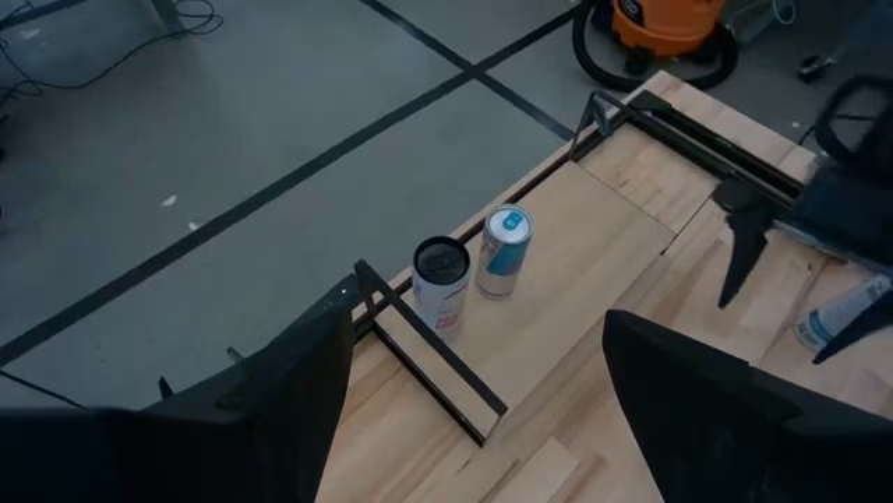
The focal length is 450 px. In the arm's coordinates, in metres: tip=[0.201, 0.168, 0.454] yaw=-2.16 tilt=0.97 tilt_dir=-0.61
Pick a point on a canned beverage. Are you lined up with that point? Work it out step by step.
Canned beverage: at (507, 235)
Going straight down, the gripper lands: below the picture
Offset right in the picture ≈ 0.058 m
Offset up in the picture ≈ 0.250 m
Picture right, in the arm's axes = (cos(yaw), sin(yaw)) = (cos(-2.16), sin(-2.16)) = (-0.556, -0.831)
Picture up, in the arm's axes = (-sin(yaw), cos(yaw)) = (0.831, -0.556)
Move = offset right * picture right + offset up * picture up = 0.058 * (-0.556, -0.831) + 0.250 * (0.831, -0.556) = (0.176, -0.187) m
New position = tip + move = (0.201, 0.168) + (0.176, -0.187) = (0.377, -0.019) m
Length of the move = sqrt(0.176^2 + (-0.187)^2) = 0.257 m
Lined up (within 0.02 m)? 0.257 >= 0.02, so no
